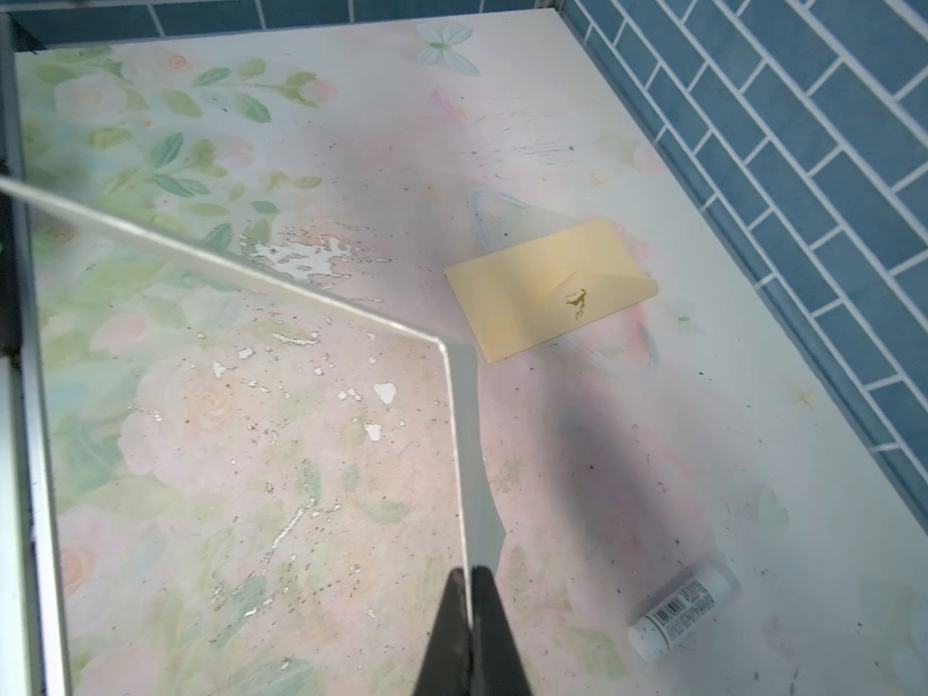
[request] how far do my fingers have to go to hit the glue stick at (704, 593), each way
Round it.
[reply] right: 0.20 m, down: 0.21 m, forward: 0.14 m
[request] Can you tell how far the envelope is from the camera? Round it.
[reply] 0.43 m
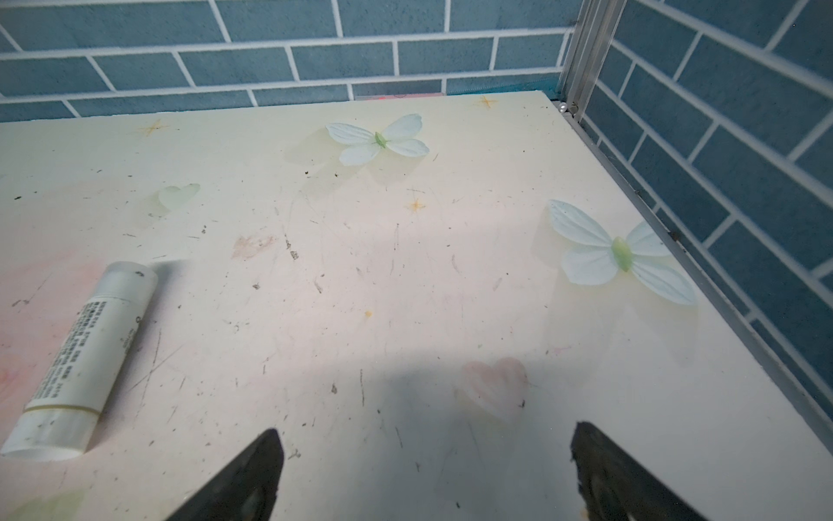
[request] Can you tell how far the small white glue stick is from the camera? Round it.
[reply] 0.14 m
